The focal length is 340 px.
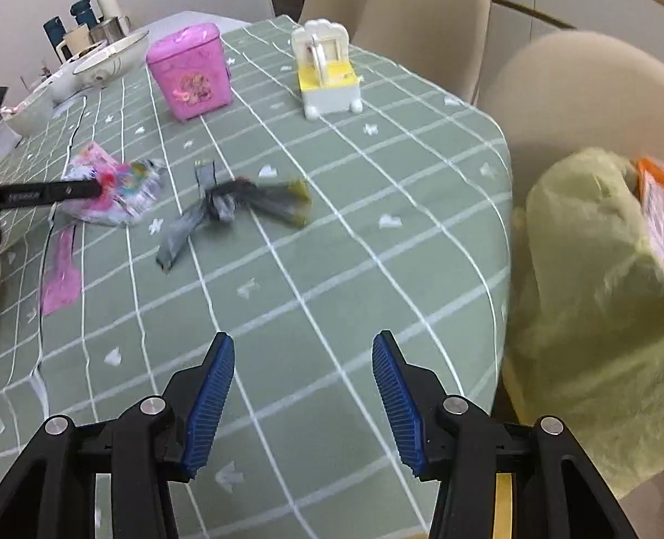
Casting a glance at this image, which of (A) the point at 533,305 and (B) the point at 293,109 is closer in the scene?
(A) the point at 533,305

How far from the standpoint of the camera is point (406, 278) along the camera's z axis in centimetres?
19.0

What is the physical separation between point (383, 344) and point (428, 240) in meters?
0.11

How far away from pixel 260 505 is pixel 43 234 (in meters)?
0.32

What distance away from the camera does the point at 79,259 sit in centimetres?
22.9

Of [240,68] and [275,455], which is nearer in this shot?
[275,455]

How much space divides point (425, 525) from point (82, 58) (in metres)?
0.96

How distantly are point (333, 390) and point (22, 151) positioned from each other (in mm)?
668

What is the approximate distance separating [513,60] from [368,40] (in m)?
0.76

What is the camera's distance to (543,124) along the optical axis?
247mm

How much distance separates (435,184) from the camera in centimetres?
23.2

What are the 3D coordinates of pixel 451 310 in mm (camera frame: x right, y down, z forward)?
(65, 22, 176)

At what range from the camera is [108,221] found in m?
0.25

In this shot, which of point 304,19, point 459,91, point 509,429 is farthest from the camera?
point 304,19

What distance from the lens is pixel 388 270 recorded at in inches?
7.63

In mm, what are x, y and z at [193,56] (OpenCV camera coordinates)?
(-132, -208, 264)

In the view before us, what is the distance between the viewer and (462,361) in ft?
0.54

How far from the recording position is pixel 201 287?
202 mm

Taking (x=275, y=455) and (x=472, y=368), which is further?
(x=472, y=368)

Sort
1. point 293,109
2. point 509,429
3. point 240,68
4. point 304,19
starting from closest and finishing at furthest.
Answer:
point 509,429, point 293,109, point 240,68, point 304,19

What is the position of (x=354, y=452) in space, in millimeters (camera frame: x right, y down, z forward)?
(12, 84, 140)

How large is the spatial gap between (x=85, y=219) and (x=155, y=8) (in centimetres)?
190.1

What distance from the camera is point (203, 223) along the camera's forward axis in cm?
23.3
